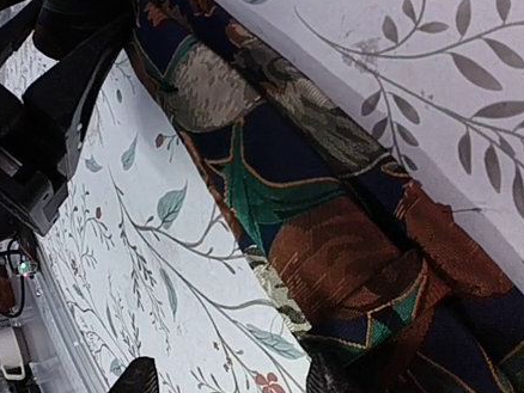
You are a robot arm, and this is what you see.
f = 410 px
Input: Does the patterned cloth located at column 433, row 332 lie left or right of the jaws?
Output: right
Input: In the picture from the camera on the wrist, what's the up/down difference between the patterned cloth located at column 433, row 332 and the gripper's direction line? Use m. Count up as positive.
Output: +0.020
